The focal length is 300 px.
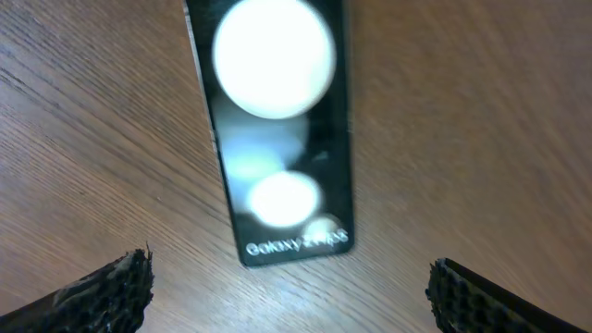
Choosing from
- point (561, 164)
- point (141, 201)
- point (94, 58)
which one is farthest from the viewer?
point (561, 164)

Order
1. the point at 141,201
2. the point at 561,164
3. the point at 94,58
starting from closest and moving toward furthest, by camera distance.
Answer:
the point at 94,58, the point at 141,201, the point at 561,164

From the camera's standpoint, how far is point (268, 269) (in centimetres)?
19.0

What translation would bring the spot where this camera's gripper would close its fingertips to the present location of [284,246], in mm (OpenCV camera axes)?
(-6, 13, 81)

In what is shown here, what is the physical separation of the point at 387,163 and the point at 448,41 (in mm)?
71

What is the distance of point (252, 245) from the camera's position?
0.570 ft

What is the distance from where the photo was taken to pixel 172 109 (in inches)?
5.93

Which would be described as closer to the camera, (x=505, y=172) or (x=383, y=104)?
(x=383, y=104)

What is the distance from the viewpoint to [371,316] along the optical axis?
0.213 meters

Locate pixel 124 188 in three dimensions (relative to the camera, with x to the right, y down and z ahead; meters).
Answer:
(-0.093, 0.011, 0.162)

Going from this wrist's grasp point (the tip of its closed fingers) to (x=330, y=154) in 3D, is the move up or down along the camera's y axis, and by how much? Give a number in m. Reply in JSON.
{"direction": "up", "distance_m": 0.040}

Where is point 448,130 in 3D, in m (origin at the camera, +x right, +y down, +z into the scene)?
(0.087, -0.021, 0.171)

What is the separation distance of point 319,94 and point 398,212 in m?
0.090

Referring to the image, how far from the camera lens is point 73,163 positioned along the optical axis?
15.4cm

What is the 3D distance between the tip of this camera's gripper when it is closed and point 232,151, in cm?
7.9

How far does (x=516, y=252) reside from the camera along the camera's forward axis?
207mm

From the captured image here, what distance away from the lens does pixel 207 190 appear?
0.167 m

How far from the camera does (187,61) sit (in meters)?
0.144

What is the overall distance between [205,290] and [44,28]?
0.529 ft

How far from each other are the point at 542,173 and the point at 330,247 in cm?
14.2

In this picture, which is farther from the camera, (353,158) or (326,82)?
(353,158)

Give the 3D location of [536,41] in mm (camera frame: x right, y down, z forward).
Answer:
(128, -67, 159)

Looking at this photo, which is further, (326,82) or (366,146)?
(366,146)

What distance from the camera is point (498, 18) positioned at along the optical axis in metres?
0.153

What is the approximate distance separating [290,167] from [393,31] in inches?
3.38

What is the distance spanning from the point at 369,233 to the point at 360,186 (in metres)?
0.034

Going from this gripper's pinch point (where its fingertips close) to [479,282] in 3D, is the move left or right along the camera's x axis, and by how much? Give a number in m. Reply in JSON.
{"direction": "right", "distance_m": 0.048}
